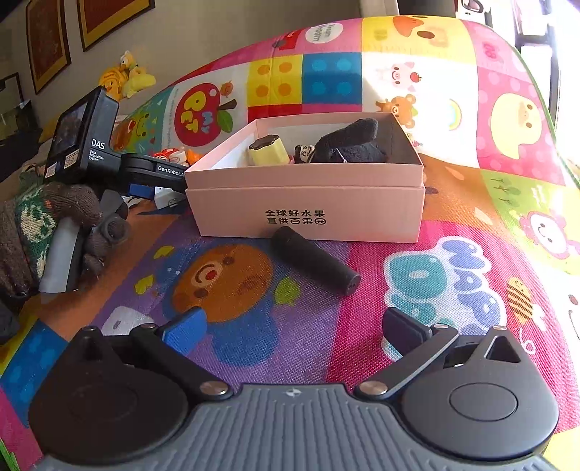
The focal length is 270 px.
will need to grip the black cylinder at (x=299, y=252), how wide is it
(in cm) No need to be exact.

2

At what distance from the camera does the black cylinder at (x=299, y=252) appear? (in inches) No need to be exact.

8

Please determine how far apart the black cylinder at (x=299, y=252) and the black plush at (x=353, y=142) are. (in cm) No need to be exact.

9

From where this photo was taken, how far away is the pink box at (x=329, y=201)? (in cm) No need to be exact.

20

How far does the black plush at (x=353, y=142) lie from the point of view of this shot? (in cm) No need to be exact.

19

